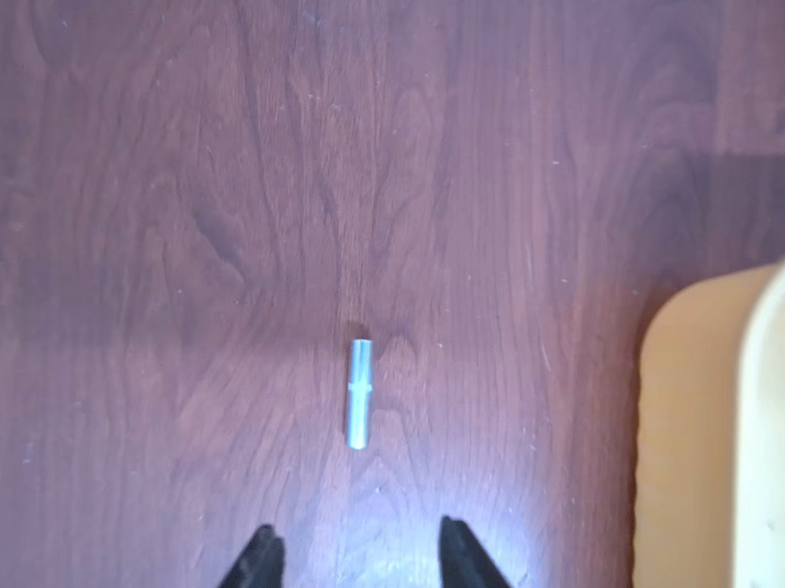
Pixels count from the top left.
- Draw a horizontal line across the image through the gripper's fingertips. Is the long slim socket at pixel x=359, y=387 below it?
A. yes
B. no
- B. no
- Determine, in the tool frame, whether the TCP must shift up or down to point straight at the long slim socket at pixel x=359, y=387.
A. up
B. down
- B. down
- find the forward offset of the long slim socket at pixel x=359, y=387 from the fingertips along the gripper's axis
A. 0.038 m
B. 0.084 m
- B. 0.084 m
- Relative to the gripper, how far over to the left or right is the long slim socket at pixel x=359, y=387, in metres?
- 0.004 m left
